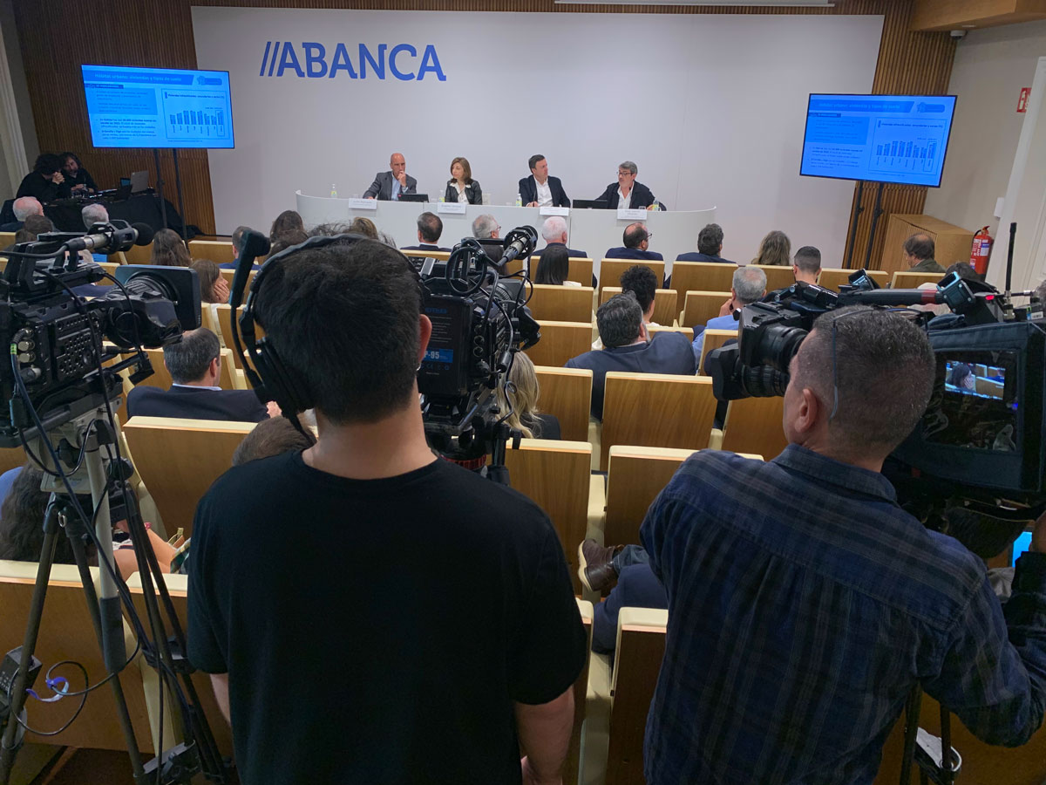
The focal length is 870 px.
Input: check: width of the audience seat at (x=555, y=487) < 0.4 m? Format: JSON
Output: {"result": false}
